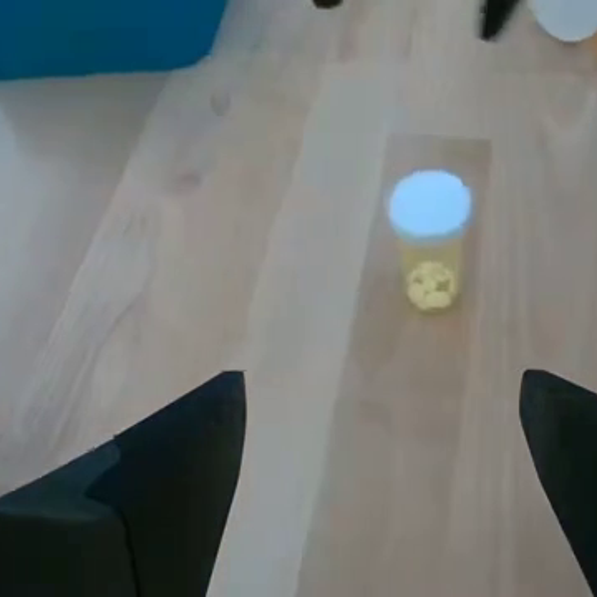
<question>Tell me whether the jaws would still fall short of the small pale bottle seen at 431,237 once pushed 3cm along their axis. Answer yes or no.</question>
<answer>yes</answer>
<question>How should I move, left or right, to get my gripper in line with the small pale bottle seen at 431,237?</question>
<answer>right</answer>
